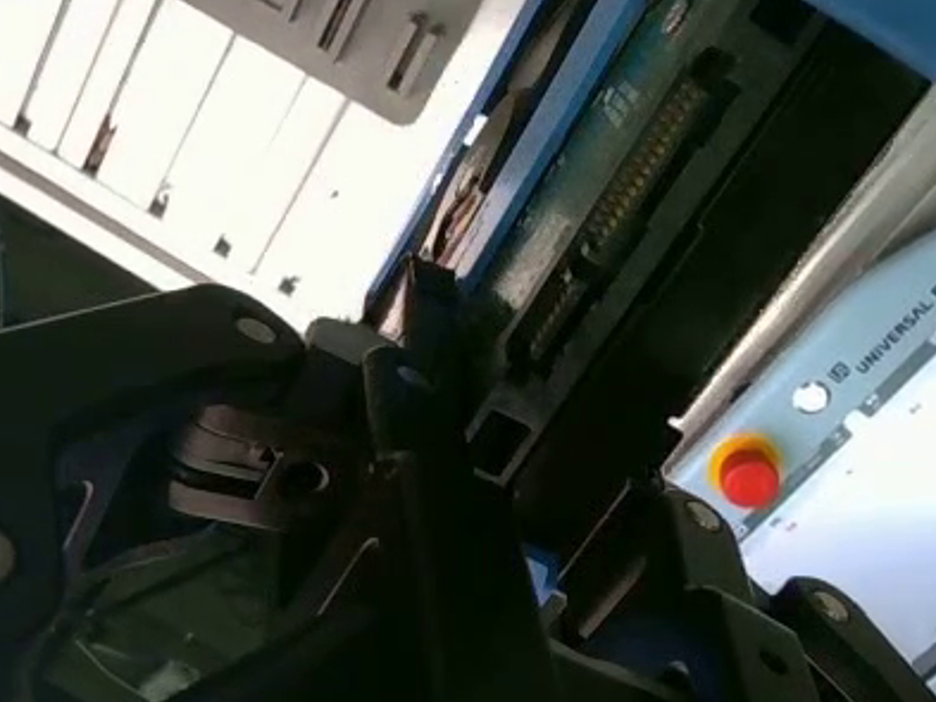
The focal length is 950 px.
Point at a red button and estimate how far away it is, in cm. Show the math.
Position in the image: (749, 472)
Endpoints: (720, 478), (780, 478)
Size in pixels = 780 - 720 = 60 px
Actual size ≈ 2.9 cm
Depth = focal length · actual size / size in pixels = 950 · 2.9 / 60 = 45.9 cm
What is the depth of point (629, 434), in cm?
12.8
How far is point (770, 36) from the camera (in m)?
0.108
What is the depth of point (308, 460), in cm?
11.2
